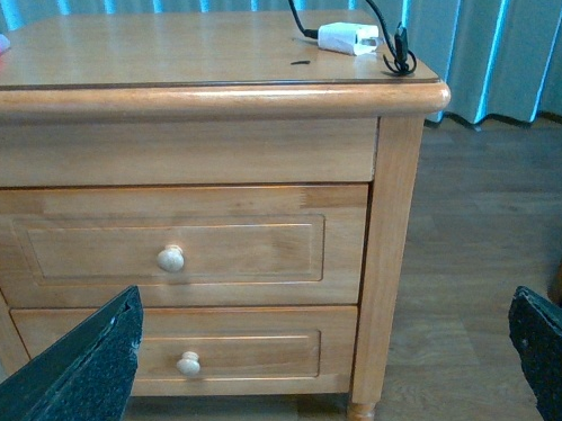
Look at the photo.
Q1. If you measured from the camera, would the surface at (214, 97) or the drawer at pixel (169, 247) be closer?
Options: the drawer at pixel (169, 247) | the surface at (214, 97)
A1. the surface at (214, 97)

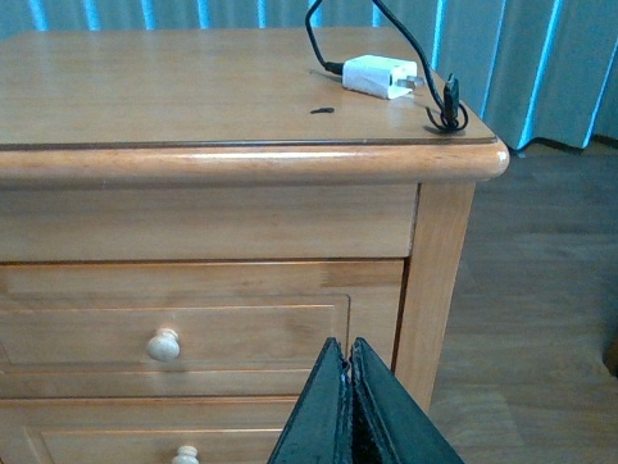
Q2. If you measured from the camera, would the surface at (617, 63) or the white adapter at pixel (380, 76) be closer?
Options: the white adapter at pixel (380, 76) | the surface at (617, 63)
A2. the white adapter at pixel (380, 76)

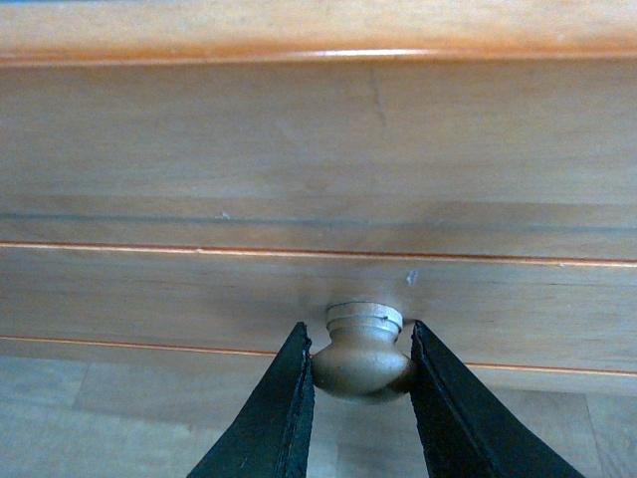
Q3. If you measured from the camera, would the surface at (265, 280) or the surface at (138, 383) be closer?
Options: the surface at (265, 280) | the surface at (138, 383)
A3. the surface at (265, 280)

